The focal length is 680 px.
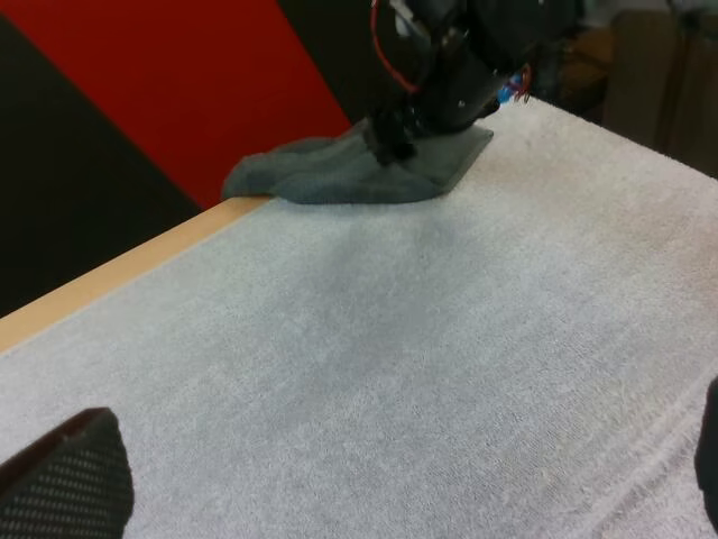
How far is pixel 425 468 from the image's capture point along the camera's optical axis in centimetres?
48.5

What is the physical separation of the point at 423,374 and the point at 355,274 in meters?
0.13

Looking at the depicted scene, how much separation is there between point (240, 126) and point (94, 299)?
460mm

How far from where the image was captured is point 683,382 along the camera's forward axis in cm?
51.4

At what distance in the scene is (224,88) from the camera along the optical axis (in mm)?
959

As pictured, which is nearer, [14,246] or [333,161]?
[333,161]

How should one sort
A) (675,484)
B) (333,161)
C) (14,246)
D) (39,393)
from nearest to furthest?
(675,484) → (39,393) → (333,161) → (14,246)

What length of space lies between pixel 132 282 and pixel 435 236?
0.28 metres

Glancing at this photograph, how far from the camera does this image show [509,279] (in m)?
0.60

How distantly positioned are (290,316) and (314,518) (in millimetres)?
184

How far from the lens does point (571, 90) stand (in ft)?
5.18

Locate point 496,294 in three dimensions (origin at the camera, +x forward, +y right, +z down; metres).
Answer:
(0.589, 0.106, 0.011)

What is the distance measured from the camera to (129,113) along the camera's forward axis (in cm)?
89.4

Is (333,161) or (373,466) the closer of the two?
(373,466)

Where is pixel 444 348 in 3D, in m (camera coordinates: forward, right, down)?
(0.555, 0.058, 0.054)

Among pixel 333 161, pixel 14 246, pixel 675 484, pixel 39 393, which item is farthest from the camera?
pixel 14 246

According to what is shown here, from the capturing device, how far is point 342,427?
51.4cm

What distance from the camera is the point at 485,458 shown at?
1.593 feet

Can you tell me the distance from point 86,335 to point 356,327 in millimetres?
234

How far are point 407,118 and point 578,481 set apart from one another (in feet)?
1.10

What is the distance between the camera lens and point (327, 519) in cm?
46.7

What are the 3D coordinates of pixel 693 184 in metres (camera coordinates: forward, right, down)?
(0.664, 0.309, -0.094)

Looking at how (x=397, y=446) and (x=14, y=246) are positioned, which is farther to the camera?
(x=14, y=246)
